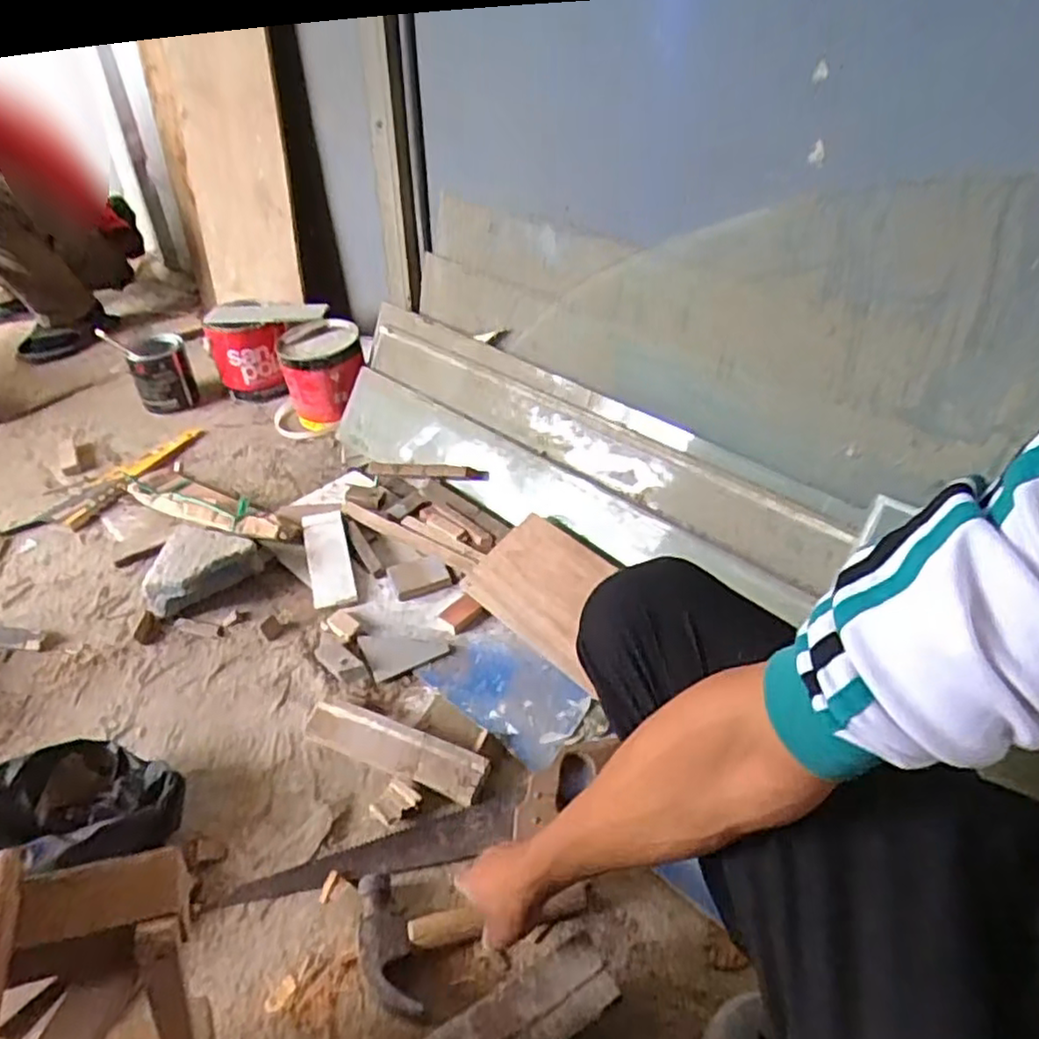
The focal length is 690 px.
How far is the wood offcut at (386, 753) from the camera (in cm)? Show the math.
Endpoints: (311, 713), (481, 785)
True size ~ 20.8 cm
Apparent size = sqrt((481 - 311)**2 + (785 - 713)**2) = 185 px
Depth = focal length * true size / apparent size = 690 * 20.8 / 185 = 77.6 cm
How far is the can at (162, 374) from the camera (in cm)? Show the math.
Endpoints: (149, 335), (173, 413)
True size ~ 16.4 cm
Apparent size = sqrt((173 - 149)**2 + (413 - 335)**2) = 82 px
Depth = focal length * true size / apparent size = 690 * 16.4 / 82 = 138.0 cm
